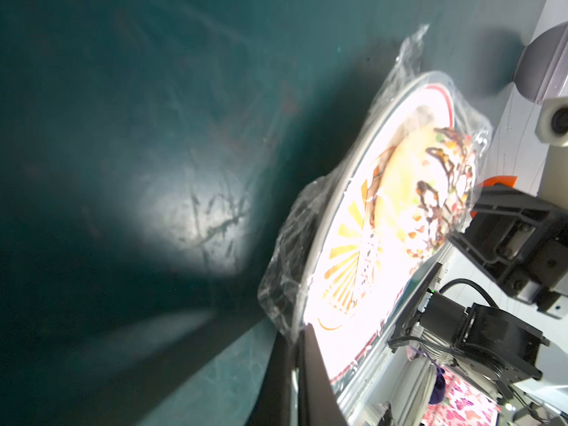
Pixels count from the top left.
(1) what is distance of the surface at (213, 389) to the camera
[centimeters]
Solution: about 10 centimeters
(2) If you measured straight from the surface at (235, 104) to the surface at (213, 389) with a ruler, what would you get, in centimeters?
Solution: about 10 centimeters
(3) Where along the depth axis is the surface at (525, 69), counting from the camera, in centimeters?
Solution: about 36 centimeters
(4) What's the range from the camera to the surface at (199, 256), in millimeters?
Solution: about 70 millimeters
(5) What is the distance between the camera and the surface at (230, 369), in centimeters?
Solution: about 10 centimeters
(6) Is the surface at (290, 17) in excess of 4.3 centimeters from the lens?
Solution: yes
